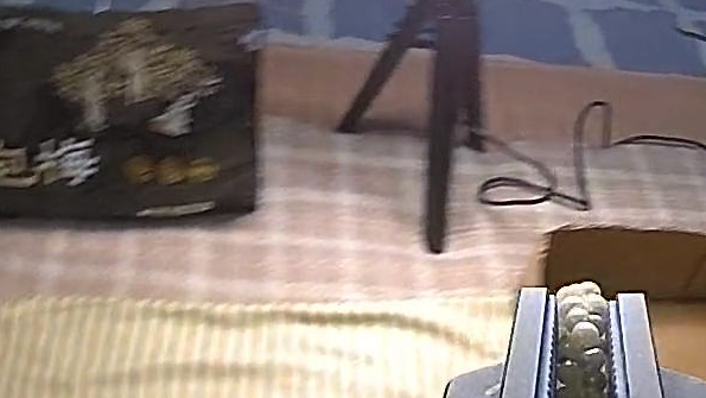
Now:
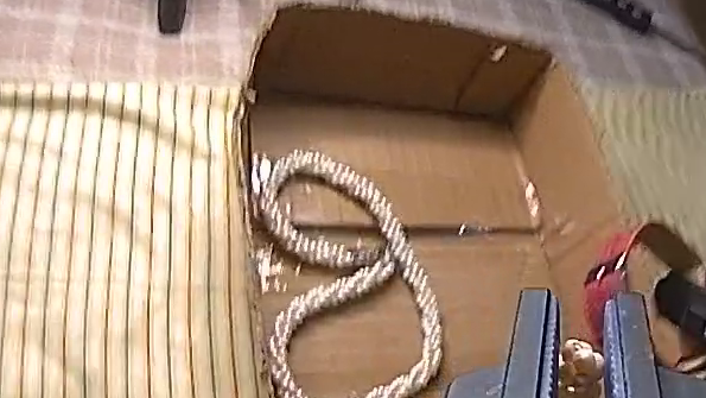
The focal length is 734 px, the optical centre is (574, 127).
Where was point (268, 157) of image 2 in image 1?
hidden
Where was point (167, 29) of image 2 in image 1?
[436, 248]
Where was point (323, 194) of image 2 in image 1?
hidden
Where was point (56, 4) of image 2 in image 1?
[334, 231]
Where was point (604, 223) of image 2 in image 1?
out of view
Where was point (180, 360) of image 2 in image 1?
out of view
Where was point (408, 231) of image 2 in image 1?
out of view
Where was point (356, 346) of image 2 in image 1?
out of view
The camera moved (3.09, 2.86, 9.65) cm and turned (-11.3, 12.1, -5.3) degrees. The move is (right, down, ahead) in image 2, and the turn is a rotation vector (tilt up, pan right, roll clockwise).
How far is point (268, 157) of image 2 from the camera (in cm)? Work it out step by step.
Match in image 1: hidden, so can't triangulate
Estimated depth ≈ 33.2 cm
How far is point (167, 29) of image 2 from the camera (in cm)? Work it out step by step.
Match in image 1: (436, 248)
Lens distortion: too large to triangulate
Estimated depth ≈ 35.6 cm
